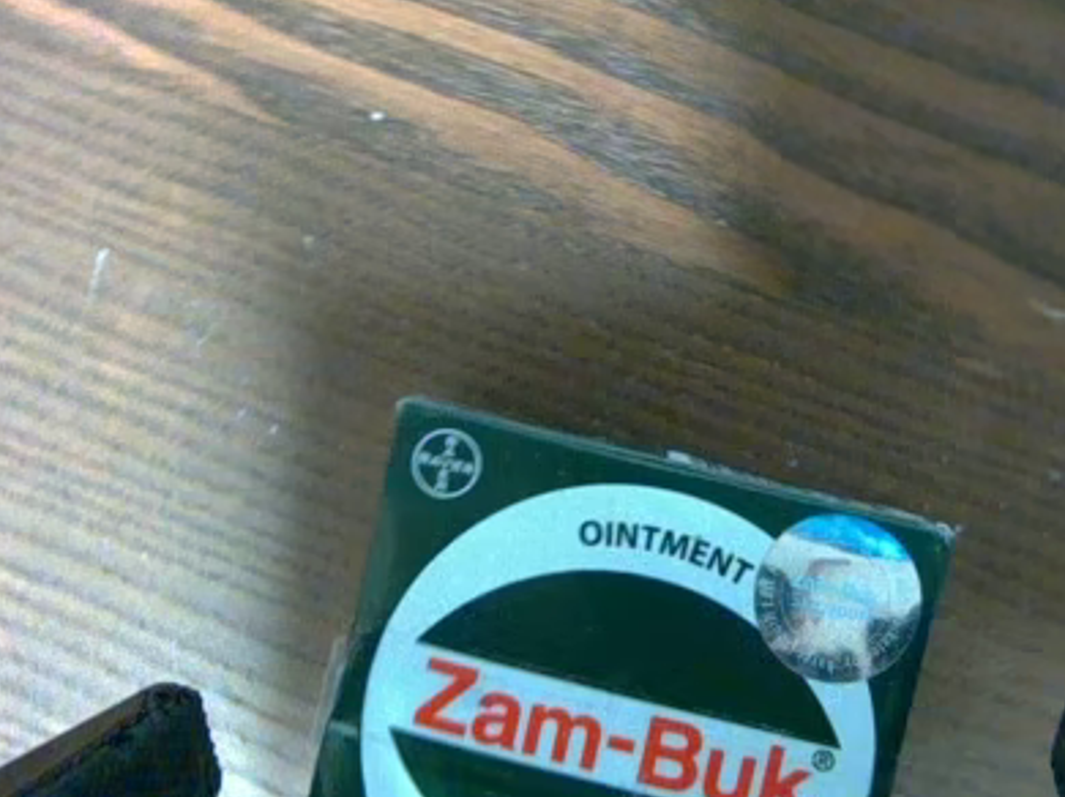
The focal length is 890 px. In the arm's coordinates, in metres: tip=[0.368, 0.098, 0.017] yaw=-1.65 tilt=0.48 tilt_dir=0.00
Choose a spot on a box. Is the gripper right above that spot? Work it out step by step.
Box: at (634, 672)
Spot straight below the gripper: (605, 716)
Gap right in the picture ~ 0.004 m
Gap up in the picture ~ 0.005 m
Picture right, in the arm's axes = (cos(yaw), sin(yaw)) = (cos(-1.65), sin(-1.65)) = (-0.079, -0.997)
Picture up, in the arm's axes = (-sin(yaw), cos(yaw)) = (0.997, -0.079)
Move = gap right * picture right + gap up * picture up = 0.004 * (-0.079, -0.997) + 0.005 * (0.997, -0.079) = (0.005, -0.004) m
Target = tip + move = (0.368, 0.098) + (0.005, -0.004) = (0.373, 0.094) m
Length of the move = sqrt(0.005**2 + (-0.004)**2) = 0.006 m
Lined up (within 0.02 m)? 0.006 < 0.02, so yes
